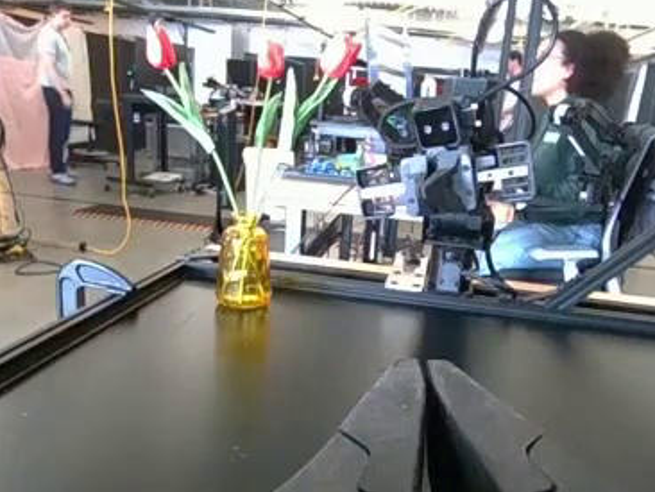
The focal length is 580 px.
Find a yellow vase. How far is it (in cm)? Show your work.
Position in the image: (246, 256)
Edges: (244, 215), (244, 308)
Size in the image = 308 − 215 = 93 px
Actual size ≈ 11.0 cm
Depth = focal length × actual size ÷ size in the image = 580 × 11.0 ÷ 93 = 68.6 cm
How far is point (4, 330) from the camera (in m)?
2.582
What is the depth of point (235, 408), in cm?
47.5
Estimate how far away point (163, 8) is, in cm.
494.6
